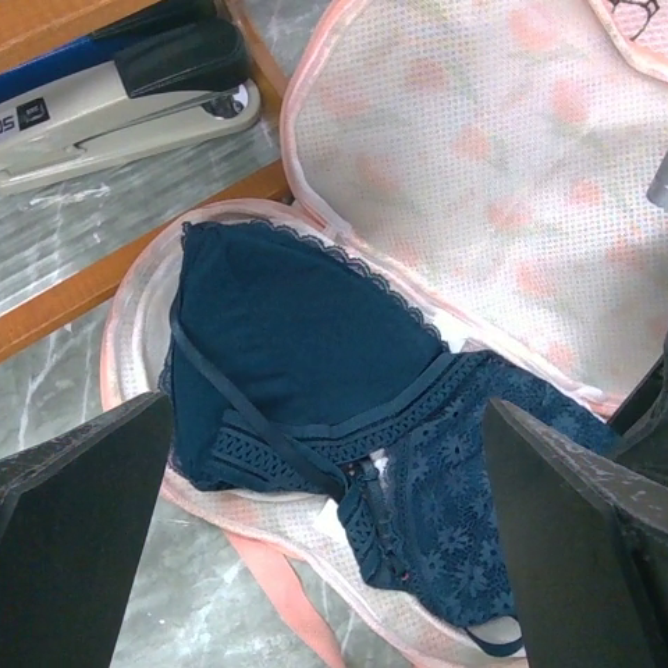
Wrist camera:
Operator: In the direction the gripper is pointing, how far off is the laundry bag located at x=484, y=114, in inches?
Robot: 8.4
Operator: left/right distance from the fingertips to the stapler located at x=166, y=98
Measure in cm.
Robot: 9.2 to the left
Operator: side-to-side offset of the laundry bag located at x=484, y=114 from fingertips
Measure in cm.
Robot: 7.6 to the right
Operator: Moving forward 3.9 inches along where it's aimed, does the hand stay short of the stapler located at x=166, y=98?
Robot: yep
